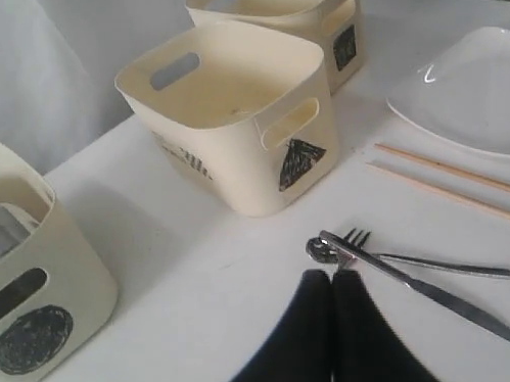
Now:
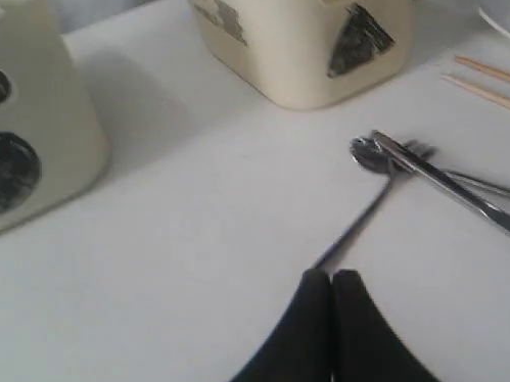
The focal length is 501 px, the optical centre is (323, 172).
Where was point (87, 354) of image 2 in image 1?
out of view
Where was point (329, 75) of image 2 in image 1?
[280, 189]
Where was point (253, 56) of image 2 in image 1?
[218, 185]
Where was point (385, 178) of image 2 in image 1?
[335, 265]
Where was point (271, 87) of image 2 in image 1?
[236, 204]
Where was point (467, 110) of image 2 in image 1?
[389, 194]
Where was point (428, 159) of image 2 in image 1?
[364, 246]
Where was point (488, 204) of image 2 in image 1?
[409, 276]
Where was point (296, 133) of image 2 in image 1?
[263, 238]
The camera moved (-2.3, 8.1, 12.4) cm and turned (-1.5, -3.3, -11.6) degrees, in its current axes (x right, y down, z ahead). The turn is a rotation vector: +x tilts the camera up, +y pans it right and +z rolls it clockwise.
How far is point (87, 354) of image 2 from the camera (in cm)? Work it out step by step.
In image 1: out of view, so can't triangulate
Depth: about 29.0 cm
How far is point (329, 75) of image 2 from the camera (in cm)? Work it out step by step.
In image 1: (280, 189)
Lens distortion: small
Without the rotation = (280, 189) rotated by (1.5, 3.3, 11.6) degrees = (308, 170)
Parallax in y = 170 - 75 = 95 px
Pixels from centre = 170 - 172 = -2 px
Depth = (focal length * move down - pixels from centre * move ahead) / parallax = (501 * 8.1 - (-2) * 12.4) / 95 = (4058.1 - (-24.8)) / 95 = 4082.9 / 95 = 43.0 cm
